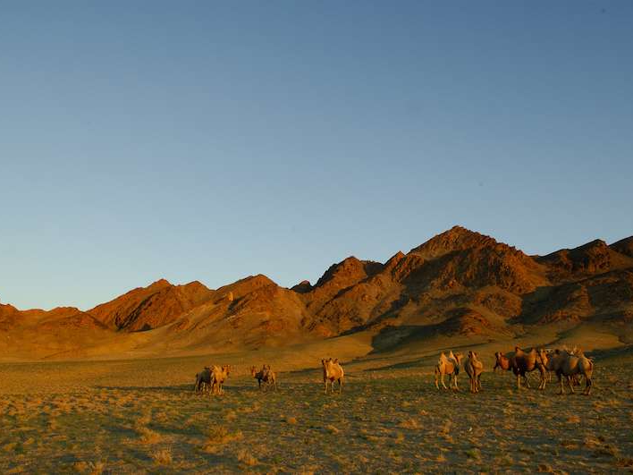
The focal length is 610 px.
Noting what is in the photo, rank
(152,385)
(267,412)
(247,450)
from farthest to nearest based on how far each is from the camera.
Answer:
1. (152,385)
2. (267,412)
3. (247,450)

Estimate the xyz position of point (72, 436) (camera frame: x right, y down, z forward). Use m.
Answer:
(-7.79, 6.38, 19.44)

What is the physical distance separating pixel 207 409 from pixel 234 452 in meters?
10.3

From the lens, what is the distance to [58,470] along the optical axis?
1497 cm

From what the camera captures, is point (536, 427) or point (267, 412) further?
point (267, 412)

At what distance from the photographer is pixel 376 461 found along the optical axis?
49.1 feet

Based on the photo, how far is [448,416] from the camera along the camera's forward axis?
2143 centimetres

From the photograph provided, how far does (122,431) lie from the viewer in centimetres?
2028

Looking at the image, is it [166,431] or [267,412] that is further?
[267,412]

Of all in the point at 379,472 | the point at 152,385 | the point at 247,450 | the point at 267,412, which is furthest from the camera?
the point at 152,385

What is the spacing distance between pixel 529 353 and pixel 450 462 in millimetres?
16830

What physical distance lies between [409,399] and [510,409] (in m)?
6.00

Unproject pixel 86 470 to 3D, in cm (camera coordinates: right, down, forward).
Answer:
(-557, 563, 1472)

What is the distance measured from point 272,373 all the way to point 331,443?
2076 cm

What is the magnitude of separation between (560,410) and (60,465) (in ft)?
53.6

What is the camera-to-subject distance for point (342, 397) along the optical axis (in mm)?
29748

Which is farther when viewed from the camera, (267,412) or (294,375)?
(294,375)

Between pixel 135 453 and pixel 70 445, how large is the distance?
2686mm

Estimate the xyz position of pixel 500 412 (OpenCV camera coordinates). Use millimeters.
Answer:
(6521, 6231, 21763)

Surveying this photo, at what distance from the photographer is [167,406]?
27.2m

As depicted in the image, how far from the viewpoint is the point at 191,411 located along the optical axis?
84.2ft

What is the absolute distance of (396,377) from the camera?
45.5 metres

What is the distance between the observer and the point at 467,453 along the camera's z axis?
15.2m
